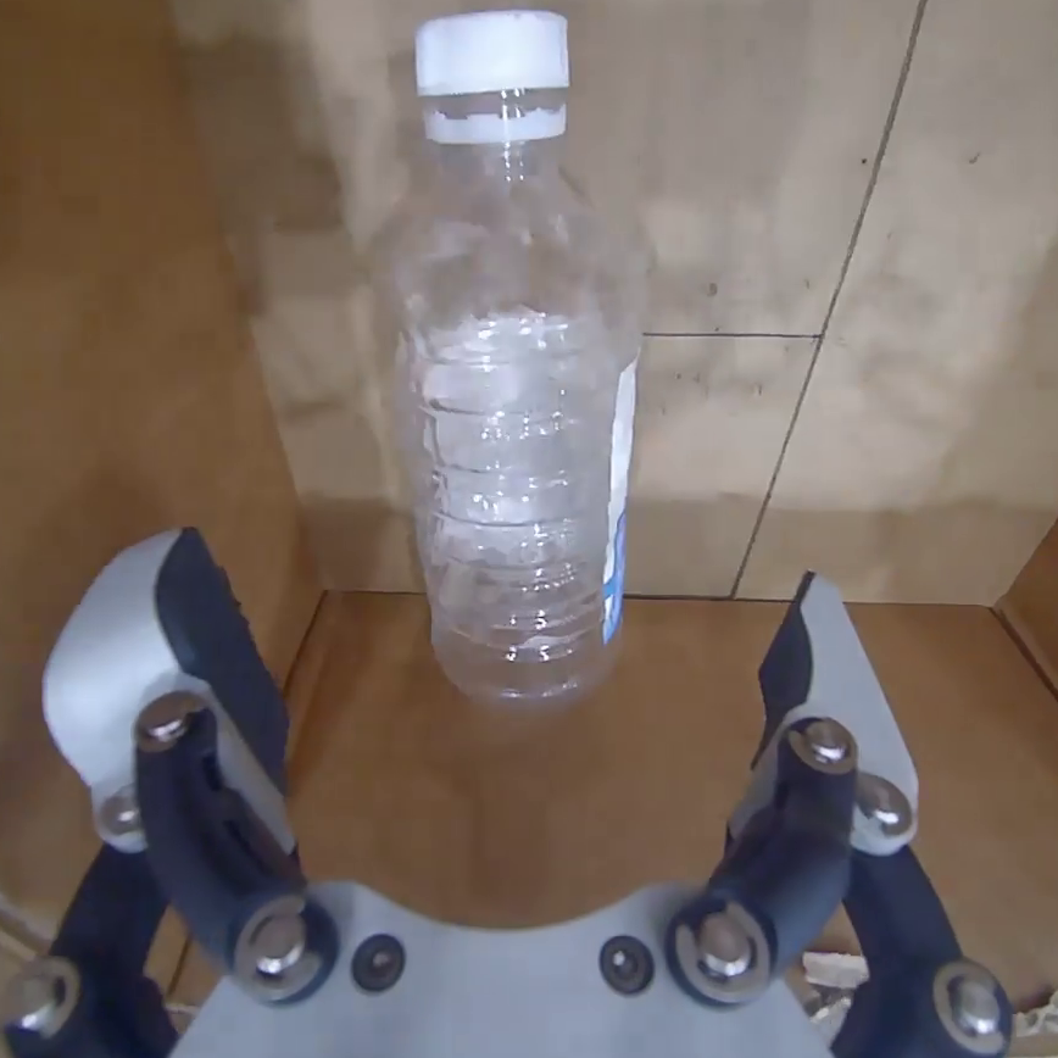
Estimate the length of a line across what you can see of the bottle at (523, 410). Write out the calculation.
Real size ≈ 17.1 cm
Edges: (497, 13), (542, 701)
Size in pixels = √((542 - 497)² + (701 - 13)²) = 689 px
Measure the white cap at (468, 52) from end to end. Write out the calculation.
Real size ≈ 2.9 cm
Edges: (416, 56), (565, 47)
Size in pixels = √((565 - 416)² + (56 - 47)²) = 149 px
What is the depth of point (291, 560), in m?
0.21
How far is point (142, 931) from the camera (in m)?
0.08
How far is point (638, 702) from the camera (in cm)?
20.3
